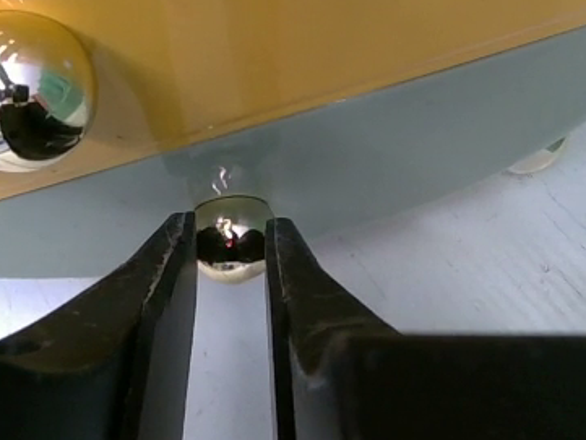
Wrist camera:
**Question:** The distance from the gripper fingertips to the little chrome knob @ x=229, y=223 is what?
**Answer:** approx 0.7 cm

